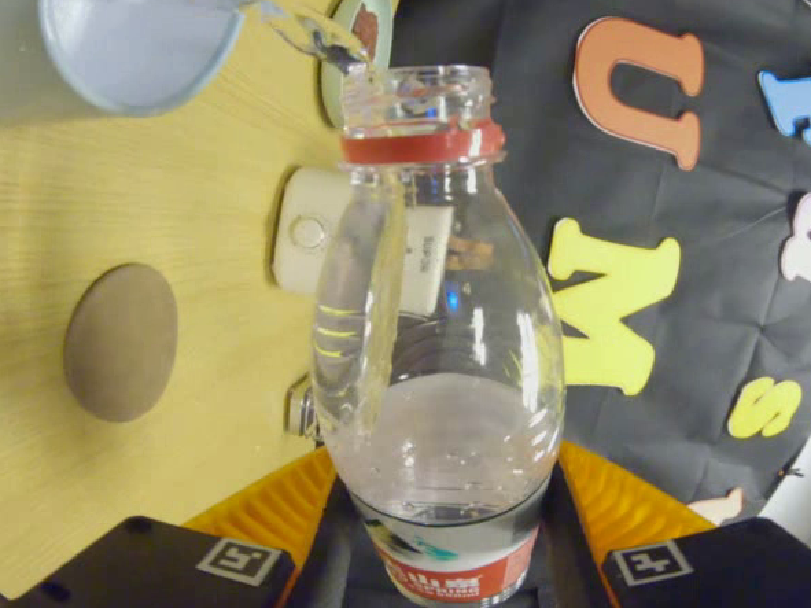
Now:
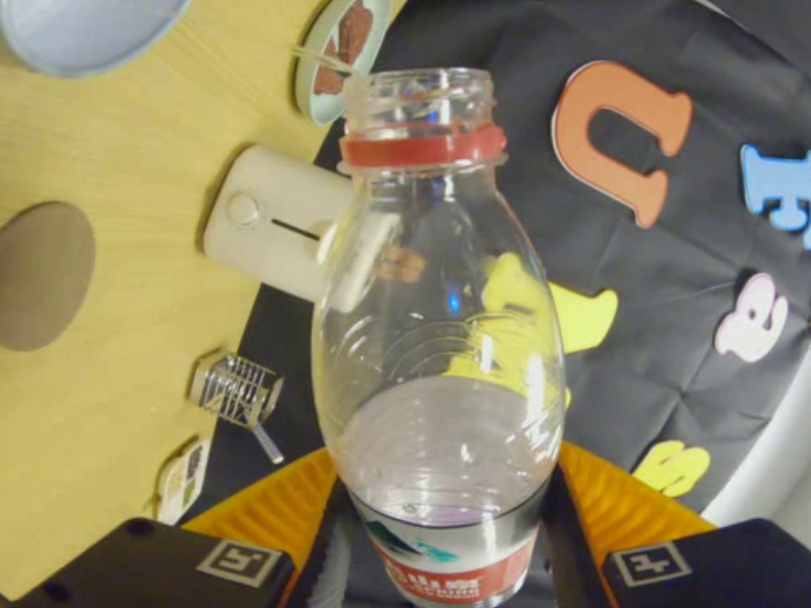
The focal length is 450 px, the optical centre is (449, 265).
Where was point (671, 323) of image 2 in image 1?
[735, 259]
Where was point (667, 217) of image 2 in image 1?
[706, 156]
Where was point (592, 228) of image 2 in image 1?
[638, 180]
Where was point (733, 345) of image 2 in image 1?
[799, 269]
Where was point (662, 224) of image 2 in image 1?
[703, 163]
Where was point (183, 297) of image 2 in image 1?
[269, 329]
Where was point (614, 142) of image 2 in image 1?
[637, 92]
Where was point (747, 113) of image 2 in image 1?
[753, 41]
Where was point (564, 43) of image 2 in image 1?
[564, 7]
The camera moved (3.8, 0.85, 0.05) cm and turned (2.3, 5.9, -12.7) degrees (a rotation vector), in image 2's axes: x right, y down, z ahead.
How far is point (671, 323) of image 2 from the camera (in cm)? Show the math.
Same point in image 1: (735, 259)
Lens distortion: too large to triangulate
Estimated depth ~ 91.7 cm
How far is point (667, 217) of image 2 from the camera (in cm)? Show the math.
Same point in image 1: (706, 156)
Lens distortion: too large to triangulate
Estimated depth ~ 89.1 cm
